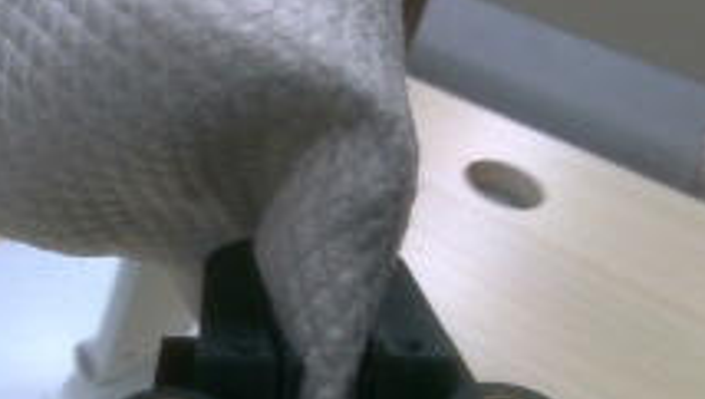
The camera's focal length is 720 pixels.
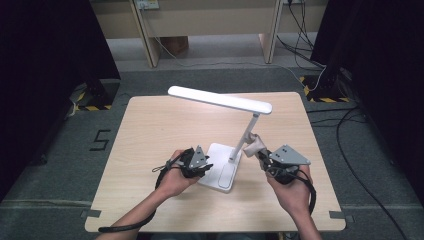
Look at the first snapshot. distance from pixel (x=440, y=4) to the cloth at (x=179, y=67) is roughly 248.5 cm
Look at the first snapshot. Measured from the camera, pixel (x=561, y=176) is 49.1 cm away.
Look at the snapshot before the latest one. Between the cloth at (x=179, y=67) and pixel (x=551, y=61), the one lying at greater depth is pixel (x=551, y=61).
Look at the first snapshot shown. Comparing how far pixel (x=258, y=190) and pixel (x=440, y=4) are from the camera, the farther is pixel (x=440, y=4).
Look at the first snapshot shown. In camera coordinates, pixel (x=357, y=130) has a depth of 8.0 cm.
